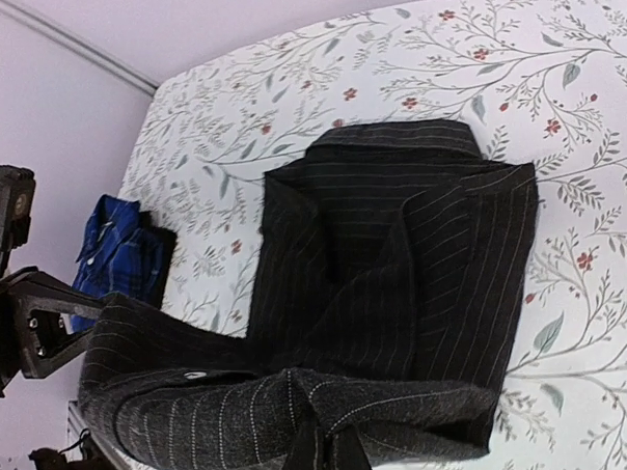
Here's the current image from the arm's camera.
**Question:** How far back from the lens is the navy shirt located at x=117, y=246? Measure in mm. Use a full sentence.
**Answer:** The estimated depth of the navy shirt located at x=117, y=246 from the camera is 443mm.

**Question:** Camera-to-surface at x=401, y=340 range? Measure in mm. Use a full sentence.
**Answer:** From where the picture was taken, the surface at x=401, y=340 is about 247mm away.

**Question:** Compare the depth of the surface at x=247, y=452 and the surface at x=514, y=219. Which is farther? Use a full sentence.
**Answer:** Of the surface at x=247, y=452 and the surface at x=514, y=219, the one sitting further away is the surface at x=514, y=219.

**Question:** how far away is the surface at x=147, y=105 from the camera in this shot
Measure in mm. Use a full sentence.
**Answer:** The estimated depth of the surface at x=147, y=105 from the camera is 722mm.

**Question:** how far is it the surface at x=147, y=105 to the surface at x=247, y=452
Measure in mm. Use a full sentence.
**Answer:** Measured point to point, the surface at x=147, y=105 and the surface at x=247, y=452 are 812mm apart.

